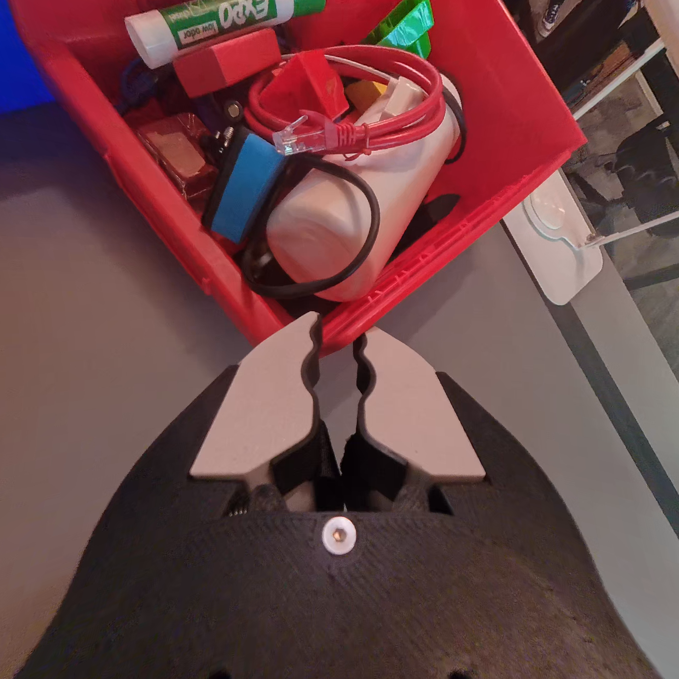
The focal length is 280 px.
Operator: Which of pixel (126,304) and pixel (412,273) is at the greater distance from the camera?
Robot: Pixel (126,304)
Operator: Could you figure out which of pixel (639,502) and pixel (240,220) is farther away?
Robot: Pixel (639,502)
Operator: How distant is pixel (47,44) from pixel (639,502) in centimetres?
Robot: ~62.4 cm
Operator: Distance, pixel (412,273) to pixel (126,304) in centimetres?
Robot: ~16.9 cm
Operator: What distance separates pixel (133,369) from the camera in centimetres?
Robot: ~16.8 cm
Operator: How far does pixel (33,345) lie from the point of view of this shot in centimetres?
Robot: ~15.3 cm
